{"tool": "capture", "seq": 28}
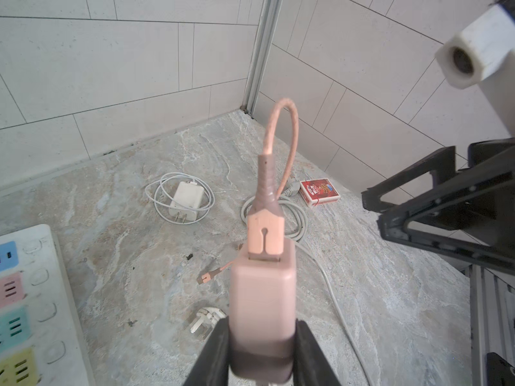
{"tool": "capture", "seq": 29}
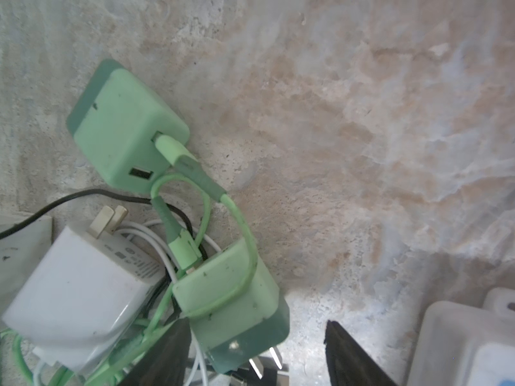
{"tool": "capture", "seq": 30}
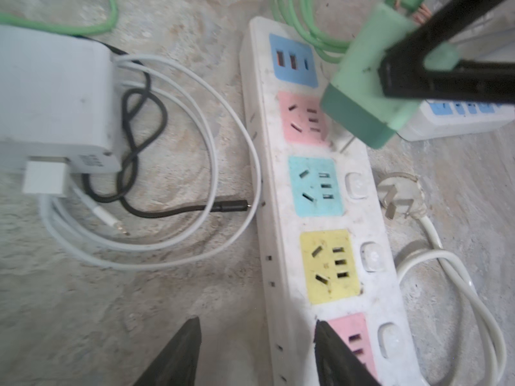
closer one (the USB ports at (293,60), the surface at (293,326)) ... the surface at (293,326)
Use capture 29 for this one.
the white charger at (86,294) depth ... 0.10 m
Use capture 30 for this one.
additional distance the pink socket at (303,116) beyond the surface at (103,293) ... 0.04 m
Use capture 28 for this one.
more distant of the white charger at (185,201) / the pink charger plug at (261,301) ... the white charger
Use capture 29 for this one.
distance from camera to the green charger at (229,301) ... 0.10 m
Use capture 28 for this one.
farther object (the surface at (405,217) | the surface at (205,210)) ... the surface at (205,210)
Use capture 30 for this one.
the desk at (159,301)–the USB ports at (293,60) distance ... 0.16 m
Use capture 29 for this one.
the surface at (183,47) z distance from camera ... 0.12 m
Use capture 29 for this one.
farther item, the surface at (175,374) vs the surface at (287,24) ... the surface at (287,24)
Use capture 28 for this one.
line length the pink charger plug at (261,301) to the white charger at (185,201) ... 0.32 m
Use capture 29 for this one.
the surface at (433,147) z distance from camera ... 0.11 m
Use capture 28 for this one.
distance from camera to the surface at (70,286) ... 0.27 m
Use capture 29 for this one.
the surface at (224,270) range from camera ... 0.10 m
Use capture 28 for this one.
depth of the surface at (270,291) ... 0.08 m
